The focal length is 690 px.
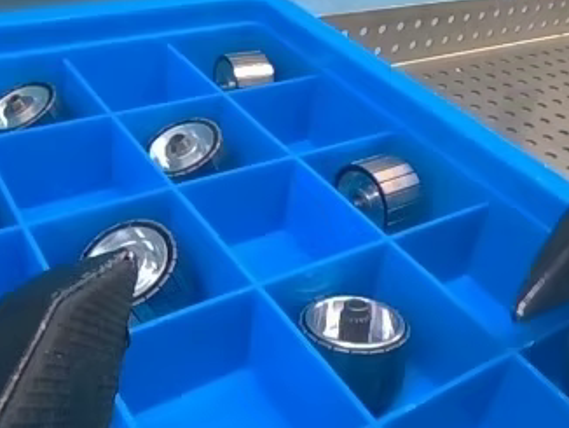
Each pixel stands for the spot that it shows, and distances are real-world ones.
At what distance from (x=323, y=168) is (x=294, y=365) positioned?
0.329 ft

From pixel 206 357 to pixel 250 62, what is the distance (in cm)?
17.3

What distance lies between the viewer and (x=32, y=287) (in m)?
0.085

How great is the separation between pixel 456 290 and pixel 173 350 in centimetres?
11.7

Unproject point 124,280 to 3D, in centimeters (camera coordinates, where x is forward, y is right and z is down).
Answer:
(10.1, -2.3, 1.0)

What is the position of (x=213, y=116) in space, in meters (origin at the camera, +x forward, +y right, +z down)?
(0.306, -0.032, -0.044)

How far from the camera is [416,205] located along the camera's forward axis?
0.278 m

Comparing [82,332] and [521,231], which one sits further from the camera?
[521,231]

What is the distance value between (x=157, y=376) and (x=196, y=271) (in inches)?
1.73

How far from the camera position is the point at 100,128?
278 mm

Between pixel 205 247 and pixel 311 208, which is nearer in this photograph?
pixel 205 247

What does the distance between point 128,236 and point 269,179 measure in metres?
0.063

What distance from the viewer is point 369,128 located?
1.002 ft

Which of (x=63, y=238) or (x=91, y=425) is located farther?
(x=63, y=238)

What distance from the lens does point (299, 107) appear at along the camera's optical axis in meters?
0.331

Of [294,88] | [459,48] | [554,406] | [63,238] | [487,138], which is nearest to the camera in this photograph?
[554,406]

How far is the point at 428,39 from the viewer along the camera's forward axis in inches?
17.96

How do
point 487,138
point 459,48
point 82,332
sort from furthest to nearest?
point 459,48 > point 487,138 > point 82,332

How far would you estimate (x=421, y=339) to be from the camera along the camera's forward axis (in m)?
0.227

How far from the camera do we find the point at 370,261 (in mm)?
235

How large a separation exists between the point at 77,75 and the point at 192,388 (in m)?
0.161

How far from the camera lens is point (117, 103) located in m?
0.327

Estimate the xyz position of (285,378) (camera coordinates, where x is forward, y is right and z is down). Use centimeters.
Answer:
(20.7, 0.0, 4.9)
